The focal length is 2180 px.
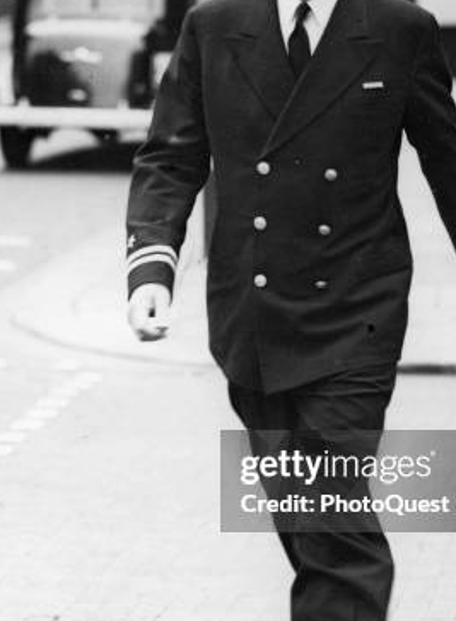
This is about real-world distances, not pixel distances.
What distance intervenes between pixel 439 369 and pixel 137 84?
1013 centimetres

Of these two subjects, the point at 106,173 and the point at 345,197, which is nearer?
the point at 345,197

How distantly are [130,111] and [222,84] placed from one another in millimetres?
14901

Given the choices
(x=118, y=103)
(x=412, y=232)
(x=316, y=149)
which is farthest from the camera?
(x=118, y=103)

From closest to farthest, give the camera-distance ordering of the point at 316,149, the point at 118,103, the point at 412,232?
the point at 316,149 < the point at 412,232 < the point at 118,103

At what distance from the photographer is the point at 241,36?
15.4 ft

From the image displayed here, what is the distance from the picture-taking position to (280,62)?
15.3 ft

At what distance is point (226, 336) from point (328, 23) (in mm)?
715

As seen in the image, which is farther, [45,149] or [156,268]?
[45,149]

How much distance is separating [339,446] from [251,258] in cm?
44

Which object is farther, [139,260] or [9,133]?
[9,133]

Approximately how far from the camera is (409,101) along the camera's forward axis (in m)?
4.72

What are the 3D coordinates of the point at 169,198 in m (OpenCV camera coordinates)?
(-0.13, -0.25, 4.85)

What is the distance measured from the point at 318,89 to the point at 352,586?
105 cm

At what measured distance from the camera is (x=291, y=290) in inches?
183

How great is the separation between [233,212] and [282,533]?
0.71 m

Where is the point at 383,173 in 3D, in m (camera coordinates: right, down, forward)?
(0.33, -0.30, 4.69)

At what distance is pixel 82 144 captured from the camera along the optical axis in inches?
870

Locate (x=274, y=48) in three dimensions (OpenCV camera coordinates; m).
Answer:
(0.10, -0.56, 4.68)

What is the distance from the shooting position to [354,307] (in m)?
4.64

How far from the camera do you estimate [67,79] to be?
20.3 meters

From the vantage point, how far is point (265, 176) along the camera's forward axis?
4.63 metres

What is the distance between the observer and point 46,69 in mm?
20248
